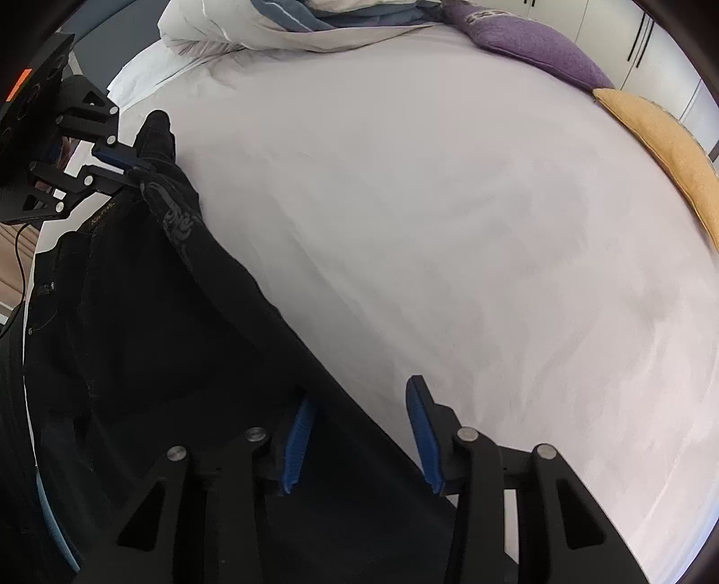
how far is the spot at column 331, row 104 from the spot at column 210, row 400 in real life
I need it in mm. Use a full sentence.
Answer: The distance of the spot at column 210, row 400 from the spot at column 331, row 104 is about 326mm.
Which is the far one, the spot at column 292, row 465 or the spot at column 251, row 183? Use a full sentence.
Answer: Of the spot at column 292, row 465 and the spot at column 251, row 183, the more remote from the camera is the spot at column 251, row 183.
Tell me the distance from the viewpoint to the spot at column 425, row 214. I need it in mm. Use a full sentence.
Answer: In this image, the depth of the spot at column 425, row 214 is roughly 191mm.
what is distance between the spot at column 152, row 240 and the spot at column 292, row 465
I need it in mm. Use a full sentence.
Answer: The straight-line distance between the spot at column 152, row 240 and the spot at column 292, row 465 is 212mm.
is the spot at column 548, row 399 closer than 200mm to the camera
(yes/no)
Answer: yes
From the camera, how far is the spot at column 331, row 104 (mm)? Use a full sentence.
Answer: The photo places the spot at column 331, row 104 at a depth of 256mm.
